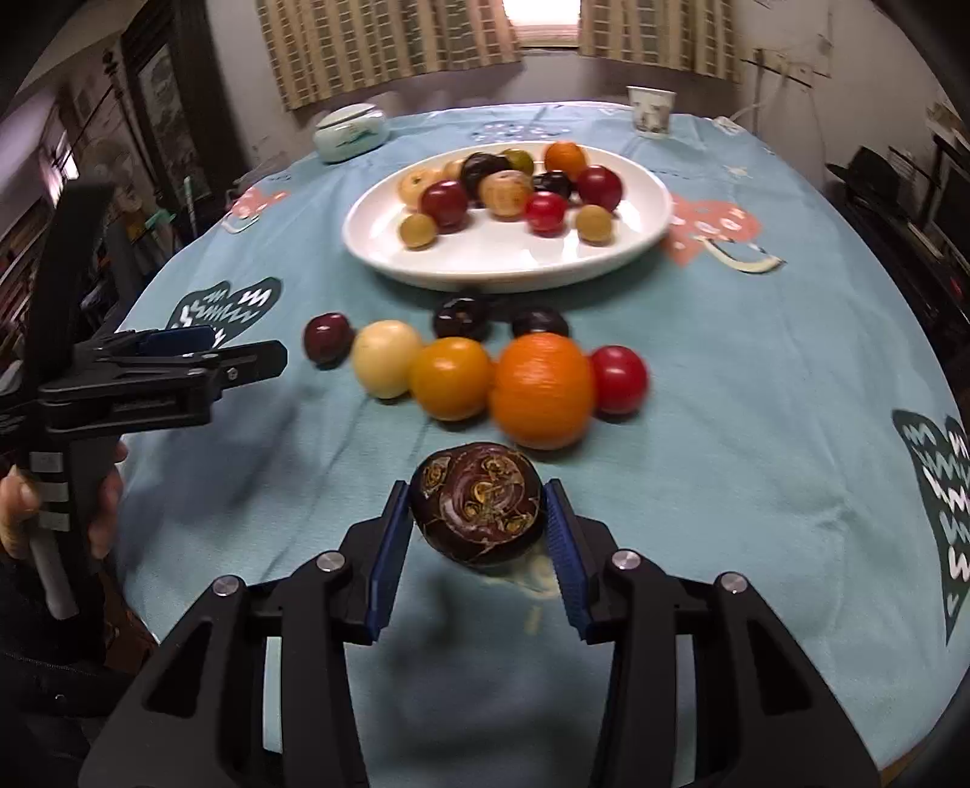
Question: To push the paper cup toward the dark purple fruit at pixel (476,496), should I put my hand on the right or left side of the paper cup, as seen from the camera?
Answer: right

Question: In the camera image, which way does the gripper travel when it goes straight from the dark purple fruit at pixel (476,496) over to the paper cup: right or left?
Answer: right

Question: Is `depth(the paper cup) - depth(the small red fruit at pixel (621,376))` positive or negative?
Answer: positive

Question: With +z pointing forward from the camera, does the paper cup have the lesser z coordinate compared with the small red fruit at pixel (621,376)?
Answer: no

